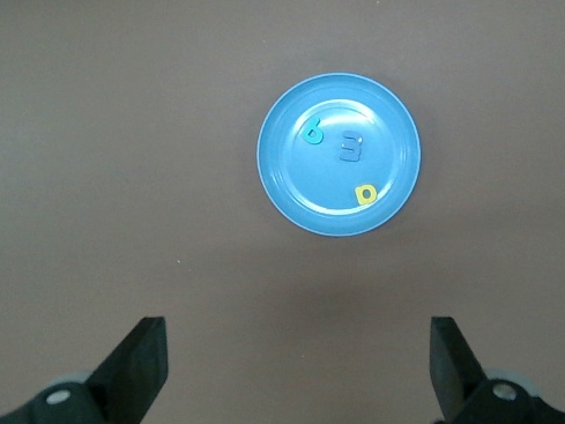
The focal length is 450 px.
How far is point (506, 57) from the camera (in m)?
0.553
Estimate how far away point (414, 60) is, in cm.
55.8
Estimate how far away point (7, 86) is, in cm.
57.8
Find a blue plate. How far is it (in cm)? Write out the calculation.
Location: (339, 141)
Endpoints: (339, 73), (339, 236)
Apparent size = 236 - 73 = 163 px
Real size ≈ 19.8 cm
Depth = focal length × real size / apparent size = 450 × 19.8 / 163 = 54.7 cm
